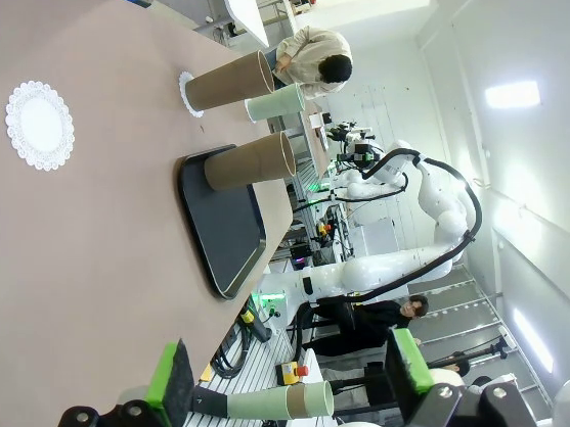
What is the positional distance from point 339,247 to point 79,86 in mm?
2565

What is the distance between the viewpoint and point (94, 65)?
41.4 cm

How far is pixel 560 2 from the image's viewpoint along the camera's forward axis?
1781mm

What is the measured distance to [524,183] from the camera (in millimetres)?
3148

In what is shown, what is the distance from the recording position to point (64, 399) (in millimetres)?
267

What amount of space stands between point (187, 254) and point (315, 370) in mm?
1056

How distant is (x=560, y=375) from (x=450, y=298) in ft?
7.00

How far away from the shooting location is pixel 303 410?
753mm

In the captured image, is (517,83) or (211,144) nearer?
(211,144)

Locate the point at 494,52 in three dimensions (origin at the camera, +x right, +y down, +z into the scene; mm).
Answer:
(2075, -1603, 3029)

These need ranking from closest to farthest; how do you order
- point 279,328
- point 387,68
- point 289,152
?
point 289,152, point 279,328, point 387,68

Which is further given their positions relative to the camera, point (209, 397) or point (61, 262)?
point (209, 397)

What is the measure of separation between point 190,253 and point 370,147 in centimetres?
89.8

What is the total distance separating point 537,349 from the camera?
3.16 m

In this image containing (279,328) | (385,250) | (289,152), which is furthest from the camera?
(385,250)

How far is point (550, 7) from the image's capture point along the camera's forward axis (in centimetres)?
192.6

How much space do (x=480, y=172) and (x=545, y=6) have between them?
2.48 metres

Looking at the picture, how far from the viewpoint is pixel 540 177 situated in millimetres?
2798

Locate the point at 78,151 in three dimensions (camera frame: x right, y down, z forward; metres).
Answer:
(-0.232, -0.069, 0.369)

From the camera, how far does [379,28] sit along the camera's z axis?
4.20 metres

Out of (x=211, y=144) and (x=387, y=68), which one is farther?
(x=387, y=68)

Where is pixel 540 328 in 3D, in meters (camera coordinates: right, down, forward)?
(2.701, 1.229, 3.138)

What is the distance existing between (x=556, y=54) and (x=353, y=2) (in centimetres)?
238.6
